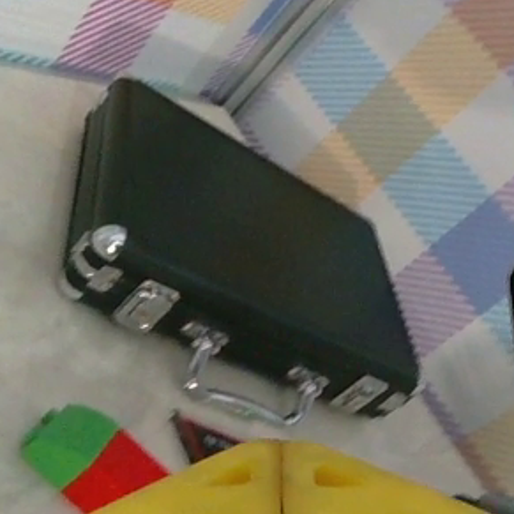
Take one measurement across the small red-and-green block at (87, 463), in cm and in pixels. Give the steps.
Physical span: about 4.2 cm
Endpoints: (62, 492), (119, 430)
Span in the image = sqrt((119 - 62)^2 + (492 - 430)^2) = 84 px
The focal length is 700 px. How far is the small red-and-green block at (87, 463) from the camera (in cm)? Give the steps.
Depth = focal length * physical span / span in the image = 700 * 4.2 / 84 = 35.0 cm
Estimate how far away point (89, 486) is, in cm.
35.0
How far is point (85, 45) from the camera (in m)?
0.659
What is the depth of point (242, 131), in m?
0.861
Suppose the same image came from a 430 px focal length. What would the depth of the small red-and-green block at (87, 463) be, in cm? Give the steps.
Depth = focal length * physical span / span in the image = 430 * 4.2 / 84 = 21.5 cm
